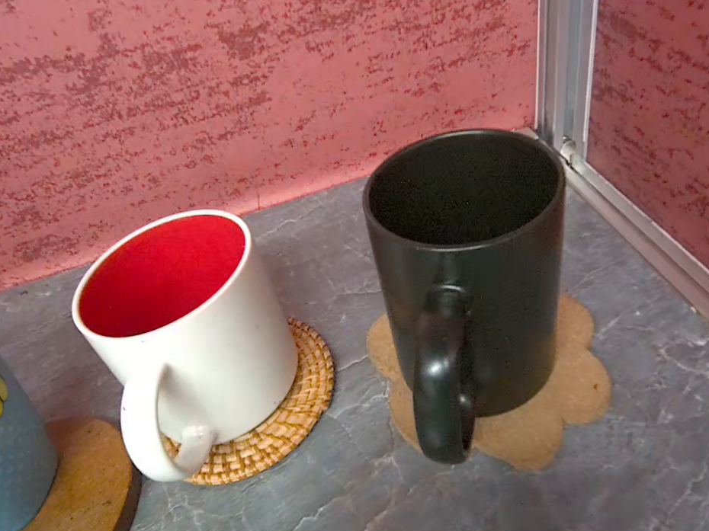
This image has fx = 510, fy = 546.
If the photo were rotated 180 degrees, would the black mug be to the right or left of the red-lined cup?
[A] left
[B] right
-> [A]
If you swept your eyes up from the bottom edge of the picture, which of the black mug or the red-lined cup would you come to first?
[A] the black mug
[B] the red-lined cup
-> [B]
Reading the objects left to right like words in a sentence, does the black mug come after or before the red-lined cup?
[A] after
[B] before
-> [A]
